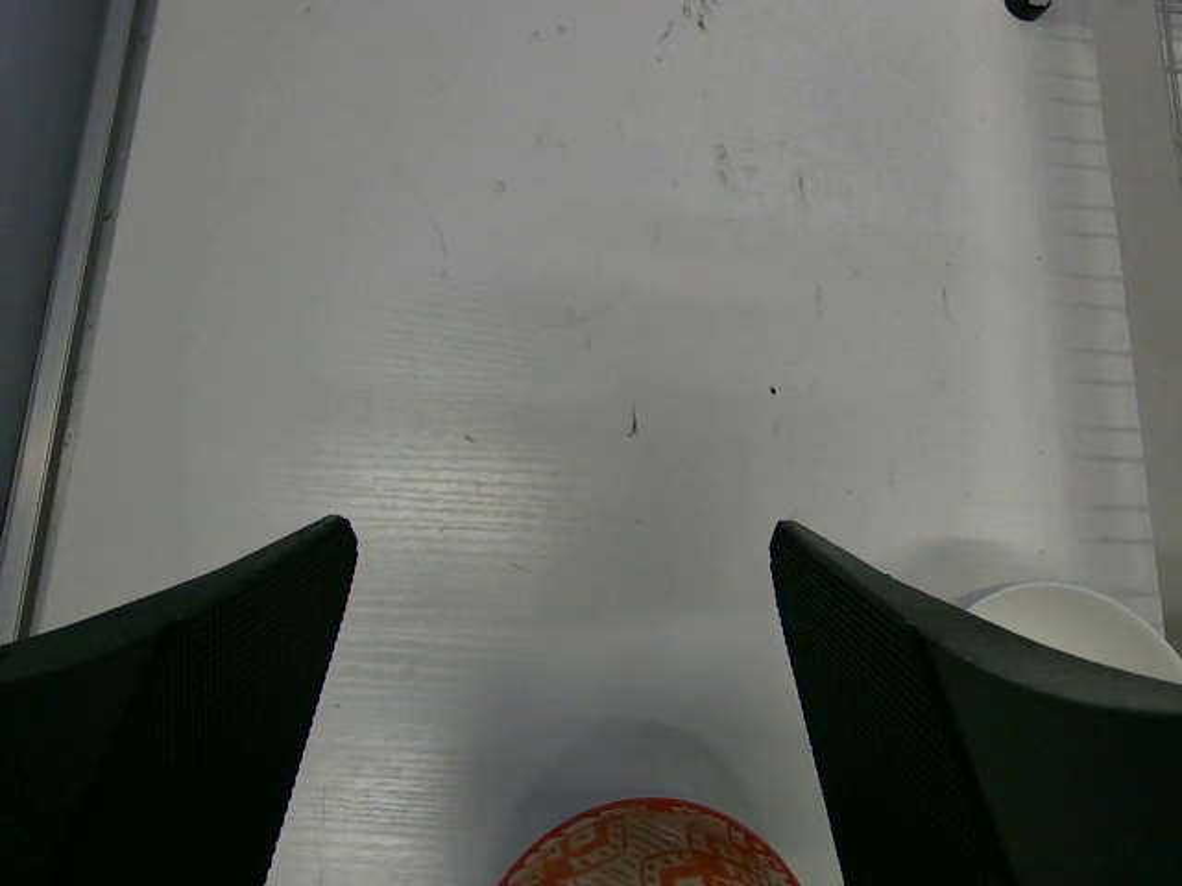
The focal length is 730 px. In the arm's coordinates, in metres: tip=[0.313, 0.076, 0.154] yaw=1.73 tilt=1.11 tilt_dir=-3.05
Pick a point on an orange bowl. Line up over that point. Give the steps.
Orange bowl: pixel (630, 840)
Going straight down, the gripper lands at: (525, 571)
Error right in the image ≈ 0.033 m
Error up in the image ≈ -0.085 m
Image right, in the arm's axes = (cos(yaw), sin(yaw)) = (cos(1.73), sin(1.73)) = (-0.159, 0.987)
Image up, in the arm's axes = (-sin(yaw), cos(yaw)) = (-0.987, -0.159)
Move = error right * image right + error up * image up = 0.033 * (-0.159, 0.987) + (-0.085) * (-0.987, -0.159) = (0.079, 0.046) m
Target = tip + move = (0.313, 0.076) + (0.079, 0.046) = (0.392, 0.122) m
Length of the move = sqrt(0.079^2 + 0.046^2) = 0.091 m
Lined up before moving (within 0.02 m)? 0.091 >= 0.02, so no
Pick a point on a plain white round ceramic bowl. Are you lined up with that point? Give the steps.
Plain white round ceramic bowl: pixel (1081, 622)
Going straight down, the gripper lands at: (525, 571)
Error right in the image ≈ 0.207 m
Error up in the image ≈ -0.018 m
Image right, in the arm's axes = (cos(yaw), sin(yaw)) = (cos(1.73), sin(1.73)) = (-0.159, 0.987)
Image up, in the arm's axes = (-sin(yaw), cos(yaw)) = (-0.987, -0.159)
Move = error right * image right + error up * image up = 0.207 * (-0.159, 0.987) + (-0.018) * (-0.987, -0.159) = (-0.015, 0.207) m
Target = tip + move = (0.313, 0.076) + (-0.015, 0.207) = (0.298, 0.283) m
Length of the move = sqrt((-0.015)^2 + 0.207^2) = 0.208 m
Lined up (within 0.02 m)? 0.208 >= 0.02, so no
